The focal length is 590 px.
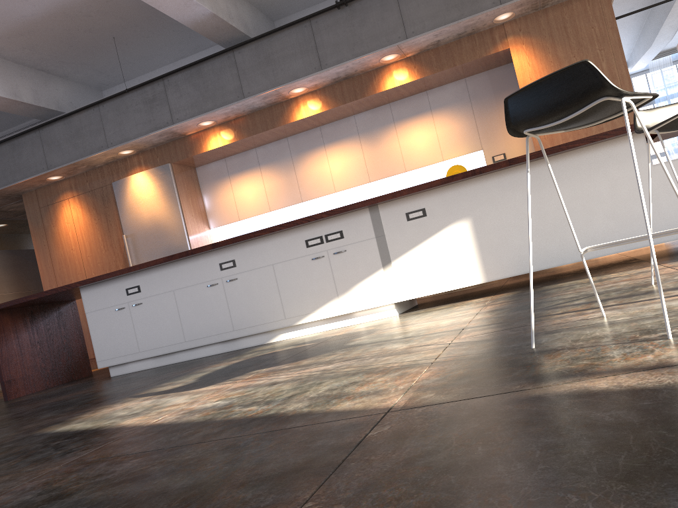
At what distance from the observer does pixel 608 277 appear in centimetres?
373

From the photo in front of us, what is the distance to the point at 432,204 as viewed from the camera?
15.1 ft

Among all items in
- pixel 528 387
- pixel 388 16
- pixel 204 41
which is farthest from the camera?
pixel 204 41

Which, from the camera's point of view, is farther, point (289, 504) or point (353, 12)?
point (353, 12)

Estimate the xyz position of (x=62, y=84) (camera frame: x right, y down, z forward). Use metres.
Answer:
(-4.09, -2.48, 7.95)

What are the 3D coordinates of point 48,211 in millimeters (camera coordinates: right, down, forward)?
(-4529, -796, 8402)

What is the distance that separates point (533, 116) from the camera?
6.18 ft

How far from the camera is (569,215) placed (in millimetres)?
4305

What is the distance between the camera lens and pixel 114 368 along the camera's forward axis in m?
5.67

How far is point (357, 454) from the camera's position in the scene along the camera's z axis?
3.99ft

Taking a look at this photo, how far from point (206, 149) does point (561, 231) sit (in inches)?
194

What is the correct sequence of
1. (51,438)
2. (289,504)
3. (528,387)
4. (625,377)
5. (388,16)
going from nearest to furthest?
(289,504)
(625,377)
(528,387)
(51,438)
(388,16)

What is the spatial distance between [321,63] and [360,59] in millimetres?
445

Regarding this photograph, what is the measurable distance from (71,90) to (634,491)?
8.95m

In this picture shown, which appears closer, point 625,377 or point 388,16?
point 625,377

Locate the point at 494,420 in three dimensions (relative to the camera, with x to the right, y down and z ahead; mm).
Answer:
(273, 320, 1222)

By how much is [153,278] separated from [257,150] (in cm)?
310

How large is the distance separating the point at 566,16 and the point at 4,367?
22.4 feet

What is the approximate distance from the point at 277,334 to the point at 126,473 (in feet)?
11.8

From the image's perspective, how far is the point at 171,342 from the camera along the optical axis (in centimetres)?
540

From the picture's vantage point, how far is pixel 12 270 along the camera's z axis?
9.37m

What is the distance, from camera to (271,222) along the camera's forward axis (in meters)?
8.21

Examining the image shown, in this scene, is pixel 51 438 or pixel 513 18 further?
pixel 513 18
